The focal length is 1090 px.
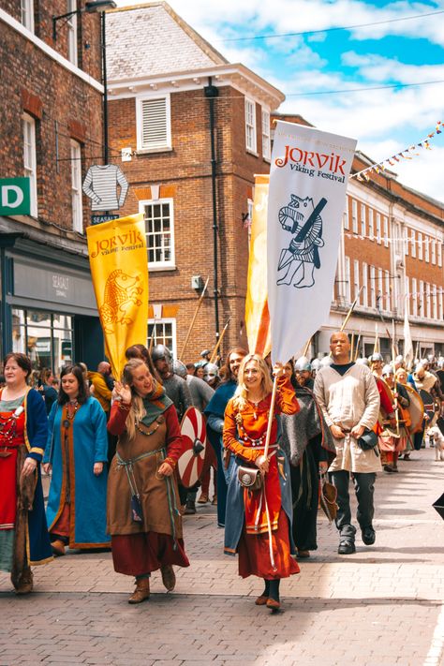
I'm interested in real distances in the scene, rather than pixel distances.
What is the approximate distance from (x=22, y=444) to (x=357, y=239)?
4462 centimetres

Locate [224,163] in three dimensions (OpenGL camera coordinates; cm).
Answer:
(7, 523, -3353)

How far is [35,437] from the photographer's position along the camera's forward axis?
831 centimetres

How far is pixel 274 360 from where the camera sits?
25.8 feet

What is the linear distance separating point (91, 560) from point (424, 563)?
292cm

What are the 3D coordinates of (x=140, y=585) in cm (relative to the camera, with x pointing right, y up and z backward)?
(-58, -181, -779)

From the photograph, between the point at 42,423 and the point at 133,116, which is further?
the point at 133,116

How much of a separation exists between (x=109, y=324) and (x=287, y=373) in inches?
83.1

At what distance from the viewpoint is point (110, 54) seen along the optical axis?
1419 inches

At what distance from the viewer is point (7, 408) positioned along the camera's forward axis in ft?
27.3

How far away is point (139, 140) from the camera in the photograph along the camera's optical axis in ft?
114

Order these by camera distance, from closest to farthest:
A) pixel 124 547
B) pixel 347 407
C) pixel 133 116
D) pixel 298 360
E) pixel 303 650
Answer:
pixel 303 650 < pixel 124 547 < pixel 347 407 < pixel 298 360 < pixel 133 116

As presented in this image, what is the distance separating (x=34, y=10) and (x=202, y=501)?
10971mm

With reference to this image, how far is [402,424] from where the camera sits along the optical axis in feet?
62.1

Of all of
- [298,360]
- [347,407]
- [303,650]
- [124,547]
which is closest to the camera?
[303,650]

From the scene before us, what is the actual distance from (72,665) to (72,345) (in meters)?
16.5

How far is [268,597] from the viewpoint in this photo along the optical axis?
7500 millimetres

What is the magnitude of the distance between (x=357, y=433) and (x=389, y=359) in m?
48.5

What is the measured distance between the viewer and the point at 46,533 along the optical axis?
8.45 meters

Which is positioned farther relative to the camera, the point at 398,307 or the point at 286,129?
the point at 398,307

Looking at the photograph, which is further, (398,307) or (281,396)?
(398,307)

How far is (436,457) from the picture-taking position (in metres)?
20.7

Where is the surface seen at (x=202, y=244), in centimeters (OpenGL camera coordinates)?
(-60, 274, -3384)
